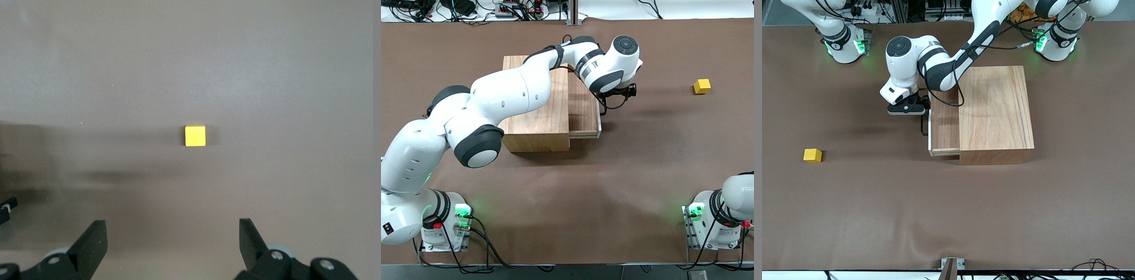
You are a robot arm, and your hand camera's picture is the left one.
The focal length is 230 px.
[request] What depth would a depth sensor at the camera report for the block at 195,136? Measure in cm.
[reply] About 56.7 centimetres.
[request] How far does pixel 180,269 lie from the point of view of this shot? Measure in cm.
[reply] About 67.7 centimetres.
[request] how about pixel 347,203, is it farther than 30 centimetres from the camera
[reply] Yes.
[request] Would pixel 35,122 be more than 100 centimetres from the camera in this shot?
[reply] No.
